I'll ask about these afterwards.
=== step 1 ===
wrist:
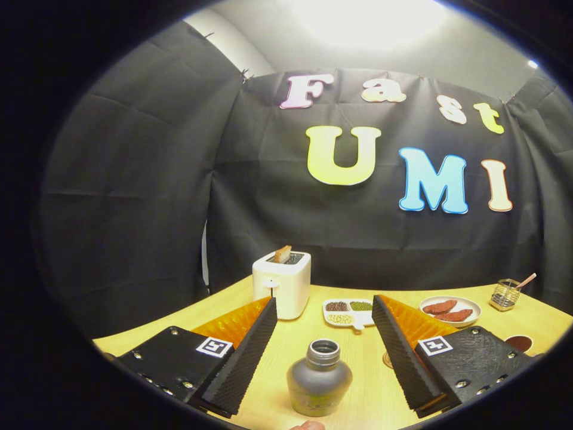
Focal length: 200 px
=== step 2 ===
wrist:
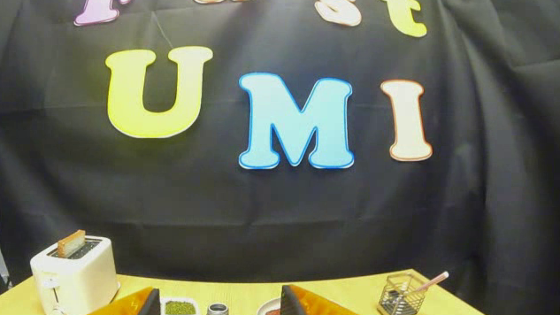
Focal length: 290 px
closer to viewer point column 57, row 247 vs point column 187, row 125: Point column 57, row 247.
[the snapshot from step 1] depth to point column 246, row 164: 33.5 inches.
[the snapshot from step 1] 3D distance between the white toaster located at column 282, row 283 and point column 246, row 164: 25.7 inches.
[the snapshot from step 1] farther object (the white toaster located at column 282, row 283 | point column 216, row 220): Point column 216, row 220.
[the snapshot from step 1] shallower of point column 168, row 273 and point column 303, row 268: Point column 303, row 268.
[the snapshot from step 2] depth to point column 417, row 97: 37.3 inches.
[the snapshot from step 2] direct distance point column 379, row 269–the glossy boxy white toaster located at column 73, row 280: 34.4 inches.
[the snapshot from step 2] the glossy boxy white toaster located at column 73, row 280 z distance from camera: 13.8 inches.
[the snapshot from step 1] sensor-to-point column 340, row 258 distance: 27.6 inches.
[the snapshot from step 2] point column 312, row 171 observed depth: 32.6 inches.
